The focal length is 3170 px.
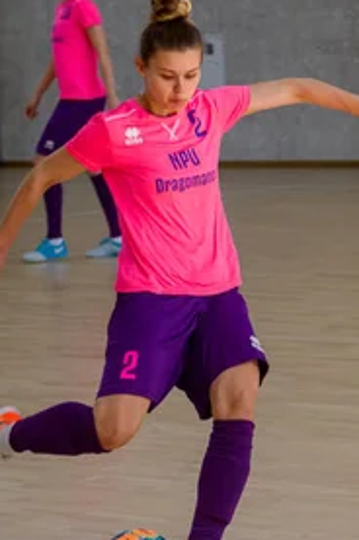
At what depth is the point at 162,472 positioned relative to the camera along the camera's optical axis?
34.0 feet

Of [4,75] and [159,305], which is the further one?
[4,75]

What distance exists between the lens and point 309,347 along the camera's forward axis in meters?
14.0

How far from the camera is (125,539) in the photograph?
7870 mm

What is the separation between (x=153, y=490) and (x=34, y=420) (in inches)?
59.3

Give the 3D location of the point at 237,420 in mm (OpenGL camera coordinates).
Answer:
(146, -382, -8053)

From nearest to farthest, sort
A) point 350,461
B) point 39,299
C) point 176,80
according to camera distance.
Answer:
point 176,80, point 350,461, point 39,299

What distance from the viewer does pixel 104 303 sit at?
54.9 feet

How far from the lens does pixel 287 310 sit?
15720mm

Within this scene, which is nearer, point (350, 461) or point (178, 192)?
point (178, 192)

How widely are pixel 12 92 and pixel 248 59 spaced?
386 centimetres

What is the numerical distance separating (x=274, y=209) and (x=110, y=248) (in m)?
3.90

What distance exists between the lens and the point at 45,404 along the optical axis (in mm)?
12318

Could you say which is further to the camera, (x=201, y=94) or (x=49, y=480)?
(x=49, y=480)

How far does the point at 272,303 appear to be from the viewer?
16.2m

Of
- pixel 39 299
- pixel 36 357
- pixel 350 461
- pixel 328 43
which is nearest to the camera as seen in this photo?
pixel 350 461

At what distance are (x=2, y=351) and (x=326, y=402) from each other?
9.43 ft

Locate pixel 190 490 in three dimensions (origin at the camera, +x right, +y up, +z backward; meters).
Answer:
(0.03, -0.69, -9.91)

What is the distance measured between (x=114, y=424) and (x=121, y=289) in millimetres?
353

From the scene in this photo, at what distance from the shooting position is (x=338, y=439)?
35.7 ft

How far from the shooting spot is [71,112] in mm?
19785

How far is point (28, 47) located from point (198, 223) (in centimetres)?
2462

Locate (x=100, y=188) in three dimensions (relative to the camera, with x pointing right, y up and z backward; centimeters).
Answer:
(-49, 51, -1980)
